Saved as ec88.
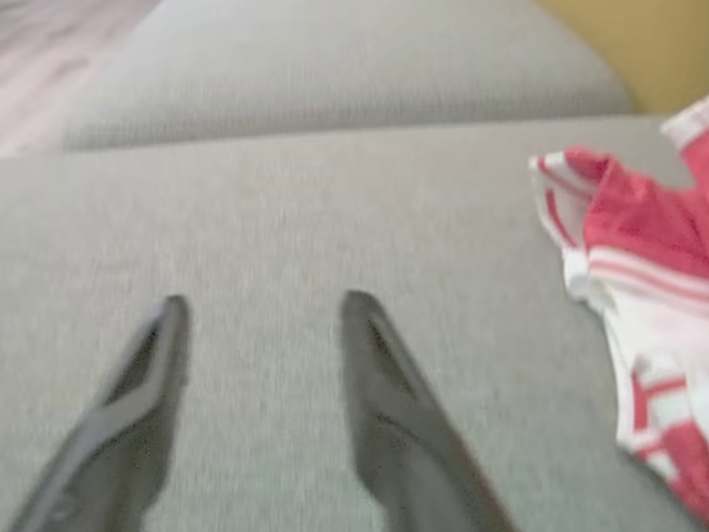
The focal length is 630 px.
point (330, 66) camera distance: 61cm
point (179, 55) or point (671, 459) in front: point (671, 459)
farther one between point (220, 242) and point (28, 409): point (220, 242)
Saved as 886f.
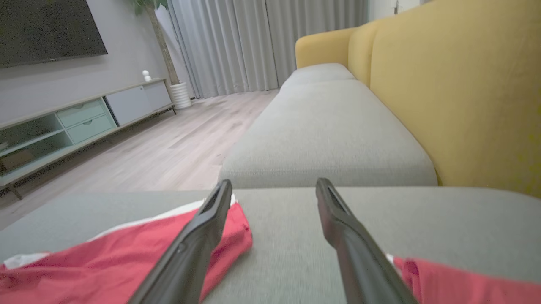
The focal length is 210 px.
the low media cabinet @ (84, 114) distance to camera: 180cm
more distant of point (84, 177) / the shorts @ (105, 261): point (84, 177)
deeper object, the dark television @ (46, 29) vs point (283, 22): point (283, 22)
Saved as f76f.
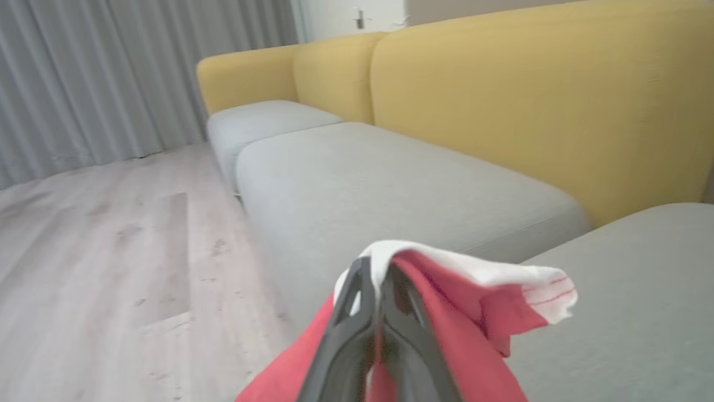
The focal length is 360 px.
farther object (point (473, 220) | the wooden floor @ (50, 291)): the wooden floor @ (50, 291)
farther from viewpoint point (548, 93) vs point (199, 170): point (199, 170)
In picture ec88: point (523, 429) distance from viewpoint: 20cm
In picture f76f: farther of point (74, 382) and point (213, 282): point (213, 282)
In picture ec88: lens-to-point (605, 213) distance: 26cm
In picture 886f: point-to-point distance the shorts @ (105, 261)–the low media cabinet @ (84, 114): 220cm
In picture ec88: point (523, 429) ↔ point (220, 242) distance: 15cm
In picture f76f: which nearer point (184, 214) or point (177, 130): point (184, 214)
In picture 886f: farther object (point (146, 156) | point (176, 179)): point (146, 156)
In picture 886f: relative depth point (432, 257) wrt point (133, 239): -6cm
